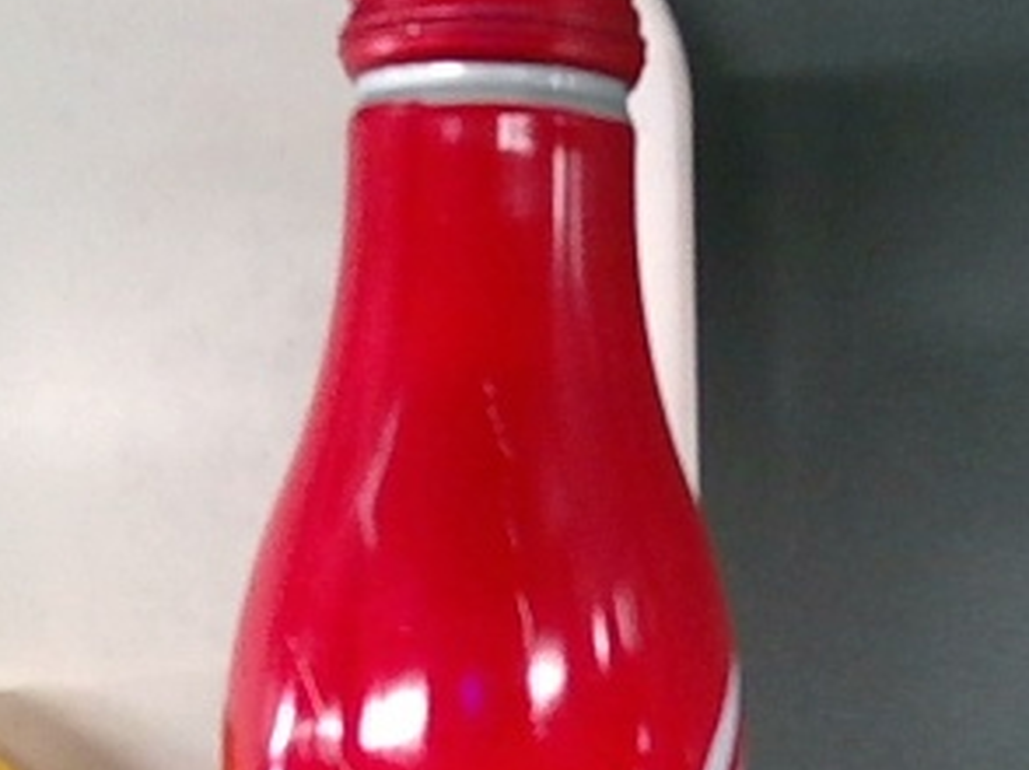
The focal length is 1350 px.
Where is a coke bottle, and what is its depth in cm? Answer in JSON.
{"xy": [481, 754], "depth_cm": 11.0}
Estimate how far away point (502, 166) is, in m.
0.110
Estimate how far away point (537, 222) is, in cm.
11.1
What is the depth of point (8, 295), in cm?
20.9
